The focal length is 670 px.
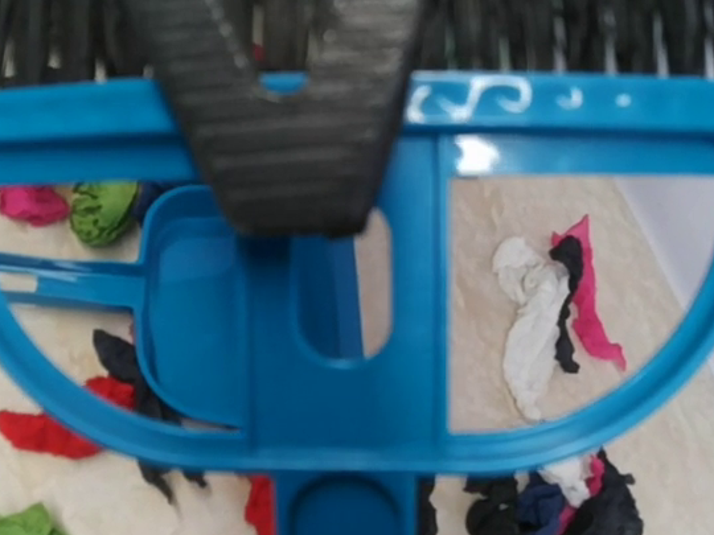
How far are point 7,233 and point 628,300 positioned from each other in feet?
1.539

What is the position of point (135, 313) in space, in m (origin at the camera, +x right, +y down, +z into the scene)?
(-0.093, 0.020, 0.274)

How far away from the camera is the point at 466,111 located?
7.3 cm

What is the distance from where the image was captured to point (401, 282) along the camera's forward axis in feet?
0.256

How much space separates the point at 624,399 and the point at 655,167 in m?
0.029

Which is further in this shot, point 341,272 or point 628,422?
point 341,272

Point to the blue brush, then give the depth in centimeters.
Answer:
(552, 103), 7.2 centimeters

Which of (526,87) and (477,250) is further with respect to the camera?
(477,250)

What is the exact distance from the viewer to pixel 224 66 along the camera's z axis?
68 millimetres

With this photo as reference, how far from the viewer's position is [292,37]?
7.3 centimetres

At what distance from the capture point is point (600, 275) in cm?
53.8

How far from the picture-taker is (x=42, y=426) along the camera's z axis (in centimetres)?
24.7

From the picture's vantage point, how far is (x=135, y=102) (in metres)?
0.073

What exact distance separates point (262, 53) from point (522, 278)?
16.15 inches

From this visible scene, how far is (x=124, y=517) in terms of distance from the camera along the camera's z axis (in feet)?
0.836

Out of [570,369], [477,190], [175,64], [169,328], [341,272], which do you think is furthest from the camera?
[477,190]

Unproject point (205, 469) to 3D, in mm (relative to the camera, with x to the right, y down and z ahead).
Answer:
(-19, 26, 82)

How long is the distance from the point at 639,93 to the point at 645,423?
18.35 inches
